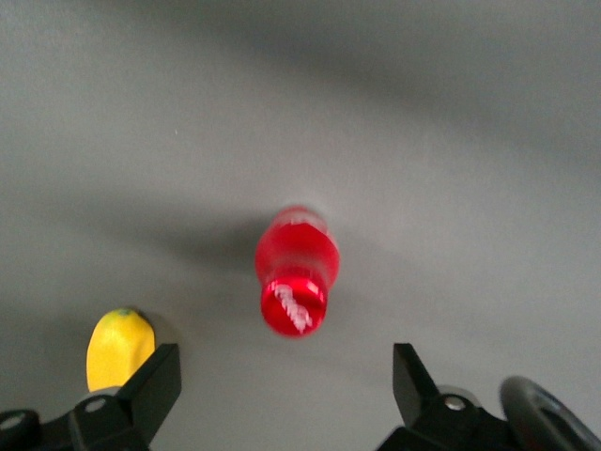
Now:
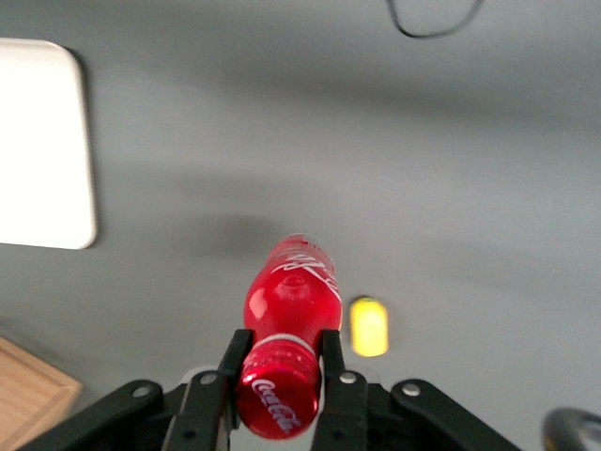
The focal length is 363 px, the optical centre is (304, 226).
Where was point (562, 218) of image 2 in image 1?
[415, 235]
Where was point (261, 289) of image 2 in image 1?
moved
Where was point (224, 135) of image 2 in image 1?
out of view
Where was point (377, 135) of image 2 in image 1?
[168, 64]
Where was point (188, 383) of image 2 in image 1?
on the gripper
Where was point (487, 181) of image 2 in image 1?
[317, 163]
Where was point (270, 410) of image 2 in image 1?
moved
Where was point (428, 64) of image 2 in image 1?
out of view
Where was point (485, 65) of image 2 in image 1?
out of view
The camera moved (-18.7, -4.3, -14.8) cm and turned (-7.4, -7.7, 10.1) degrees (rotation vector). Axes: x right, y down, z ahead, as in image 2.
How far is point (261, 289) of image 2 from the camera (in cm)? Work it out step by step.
In image 1: it moved, so can't triangulate
Depth by eye ~ 16.3 cm
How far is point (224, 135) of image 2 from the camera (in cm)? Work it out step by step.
In image 1: out of view, so can't triangulate
Depth by eye ~ 45.5 cm
